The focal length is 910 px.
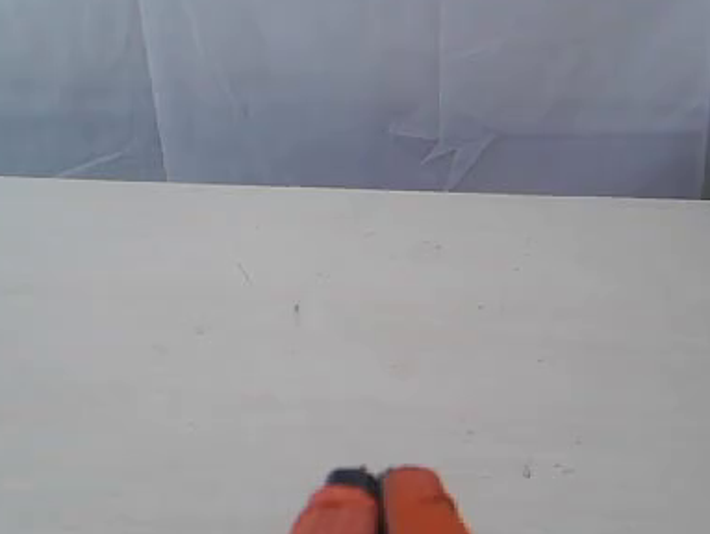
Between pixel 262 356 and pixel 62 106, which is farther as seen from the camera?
pixel 62 106

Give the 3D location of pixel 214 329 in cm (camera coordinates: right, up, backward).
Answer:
(-8.0, -3.5, -52.1)

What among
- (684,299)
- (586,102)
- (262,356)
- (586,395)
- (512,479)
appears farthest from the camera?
(586,102)

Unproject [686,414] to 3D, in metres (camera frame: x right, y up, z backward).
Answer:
(0.164, -0.073, -0.447)

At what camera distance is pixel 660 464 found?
1.357 ft

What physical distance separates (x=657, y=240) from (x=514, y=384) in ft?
0.679

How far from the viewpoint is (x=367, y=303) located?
54.6 cm

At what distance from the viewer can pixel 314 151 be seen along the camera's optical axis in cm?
81.2

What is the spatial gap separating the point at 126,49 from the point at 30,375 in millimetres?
393

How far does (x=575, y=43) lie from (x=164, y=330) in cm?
41.3

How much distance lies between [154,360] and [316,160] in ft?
1.184

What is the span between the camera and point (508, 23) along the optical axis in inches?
28.72

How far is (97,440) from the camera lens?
0.436 m

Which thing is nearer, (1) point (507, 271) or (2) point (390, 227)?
(1) point (507, 271)

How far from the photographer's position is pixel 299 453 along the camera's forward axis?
16.69 inches

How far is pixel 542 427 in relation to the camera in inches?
17.30

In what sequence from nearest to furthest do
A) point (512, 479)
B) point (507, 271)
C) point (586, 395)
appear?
point (512, 479)
point (586, 395)
point (507, 271)

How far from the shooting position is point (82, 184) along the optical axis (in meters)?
0.707

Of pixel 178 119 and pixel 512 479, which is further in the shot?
pixel 178 119

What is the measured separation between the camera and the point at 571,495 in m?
0.396

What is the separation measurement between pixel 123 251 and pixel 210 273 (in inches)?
2.67

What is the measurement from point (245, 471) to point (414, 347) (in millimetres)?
129

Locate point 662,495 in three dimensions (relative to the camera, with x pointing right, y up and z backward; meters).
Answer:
(0.135, -0.100, -0.395)
